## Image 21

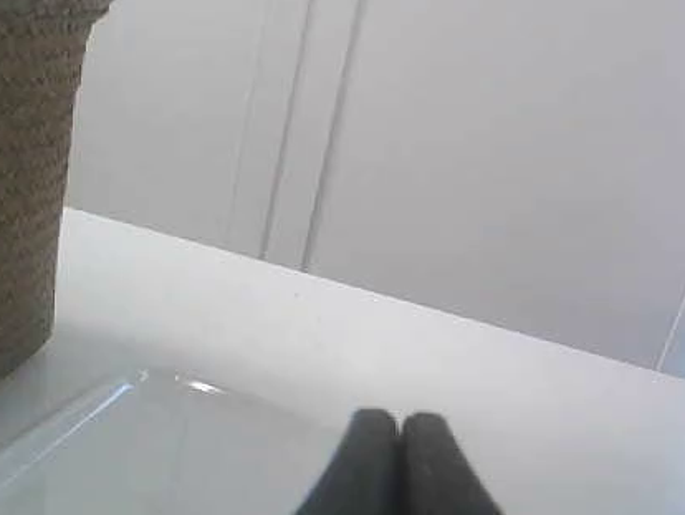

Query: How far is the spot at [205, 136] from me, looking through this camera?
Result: That's 95.9 cm.
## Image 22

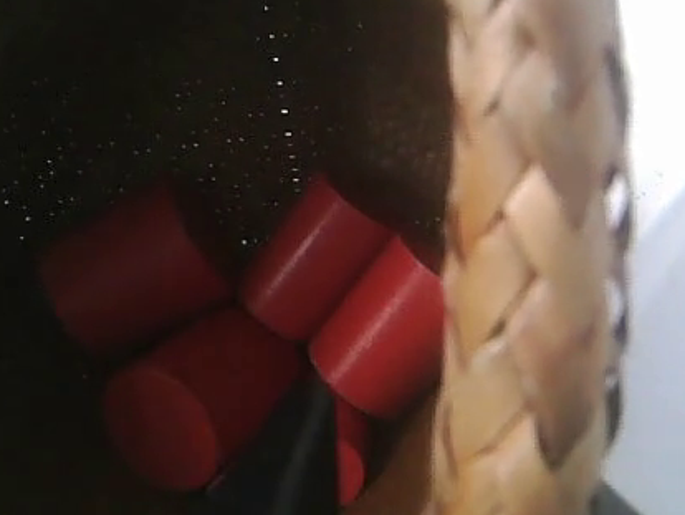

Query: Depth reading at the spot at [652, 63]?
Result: 36.3 cm from the camera.
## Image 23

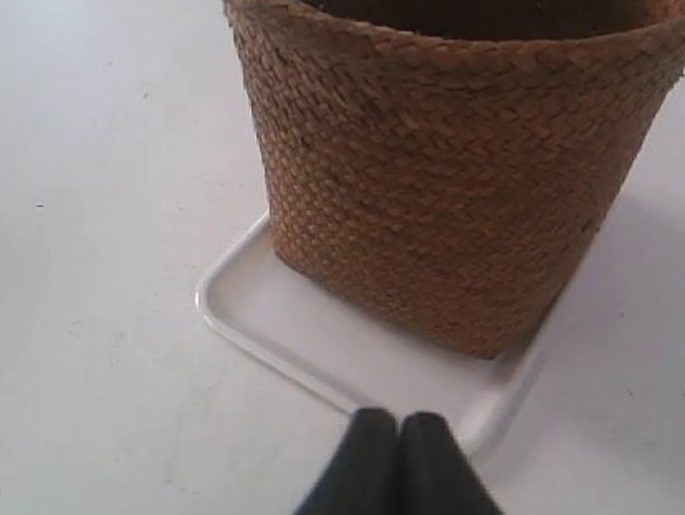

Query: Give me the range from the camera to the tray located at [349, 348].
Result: Estimated at 48.5 cm.
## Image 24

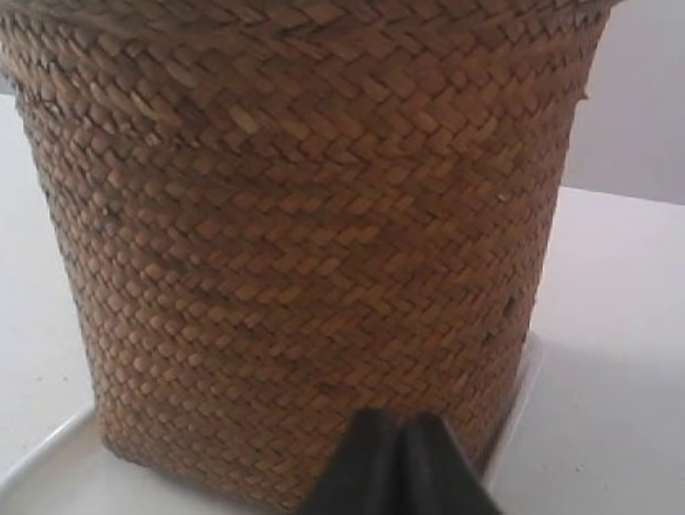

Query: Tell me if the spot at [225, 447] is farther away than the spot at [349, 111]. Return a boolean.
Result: true
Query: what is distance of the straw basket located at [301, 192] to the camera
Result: It's 25.9 cm away.
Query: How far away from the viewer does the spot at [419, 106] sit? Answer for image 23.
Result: I'd say 31.9 cm.
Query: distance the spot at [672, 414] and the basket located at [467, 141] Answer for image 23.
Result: About 23.2 cm apart.
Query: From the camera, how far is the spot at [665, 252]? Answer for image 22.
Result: Its depth is about 33.3 cm.
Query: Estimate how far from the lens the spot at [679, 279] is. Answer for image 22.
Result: Its depth is about 32.8 cm.
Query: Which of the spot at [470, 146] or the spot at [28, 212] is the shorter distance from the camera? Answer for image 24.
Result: The closer one is the spot at [470, 146].
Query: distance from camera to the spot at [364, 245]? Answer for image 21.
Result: The spot at [364, 245] sits about 94.3 cm away.
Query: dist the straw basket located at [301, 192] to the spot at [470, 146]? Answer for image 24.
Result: About 5.6 cm.
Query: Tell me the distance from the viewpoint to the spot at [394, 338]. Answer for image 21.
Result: Maybe 67.7 cm.
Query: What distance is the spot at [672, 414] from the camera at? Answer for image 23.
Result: It's roughly 45.9 cm from the lens.
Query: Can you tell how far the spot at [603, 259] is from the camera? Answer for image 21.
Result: It's roughly 87.6 cm from the lens.
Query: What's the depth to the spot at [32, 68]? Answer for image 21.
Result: Around 42.1 cm.
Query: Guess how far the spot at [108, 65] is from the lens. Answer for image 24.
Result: The camera is 24.8 cm from the spot at [108, 65].
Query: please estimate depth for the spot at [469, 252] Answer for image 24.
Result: Maybe 28.5 cm.
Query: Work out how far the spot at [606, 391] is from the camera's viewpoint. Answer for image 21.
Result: I'd estimate 65.1 cm.
